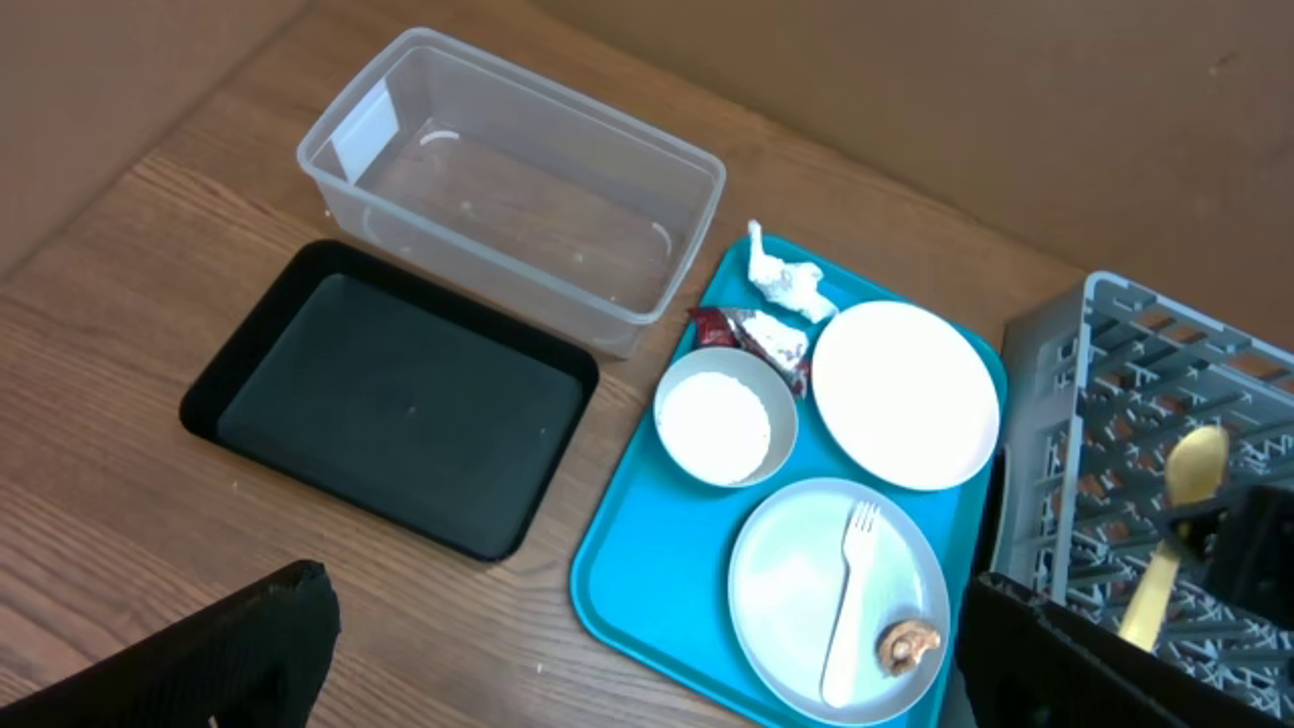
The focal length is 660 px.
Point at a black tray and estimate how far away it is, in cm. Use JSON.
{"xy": [379, 387], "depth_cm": 53.9}
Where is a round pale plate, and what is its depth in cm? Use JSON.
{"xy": [789, 563], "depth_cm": 53.5}
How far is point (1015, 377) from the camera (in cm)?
62.9
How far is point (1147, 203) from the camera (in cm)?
64.3
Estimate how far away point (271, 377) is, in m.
0.528
